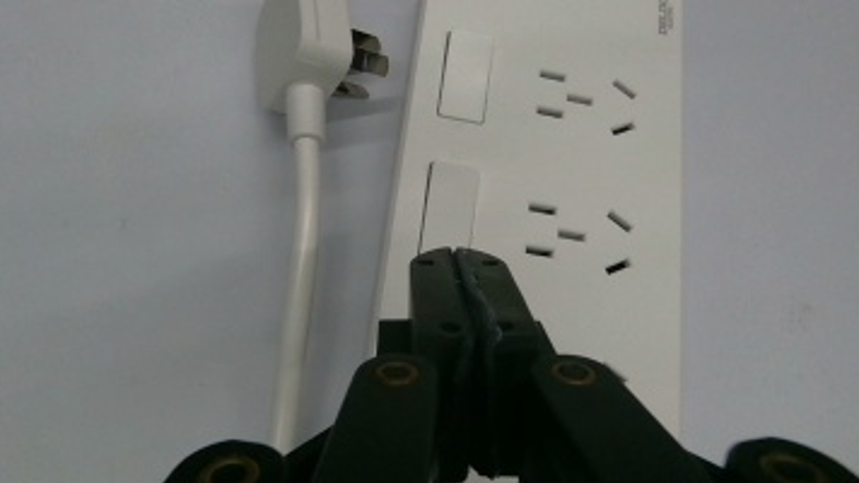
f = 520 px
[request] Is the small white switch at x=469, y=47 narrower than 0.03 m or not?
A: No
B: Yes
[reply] B: Yes
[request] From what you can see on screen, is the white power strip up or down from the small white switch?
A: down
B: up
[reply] A: down
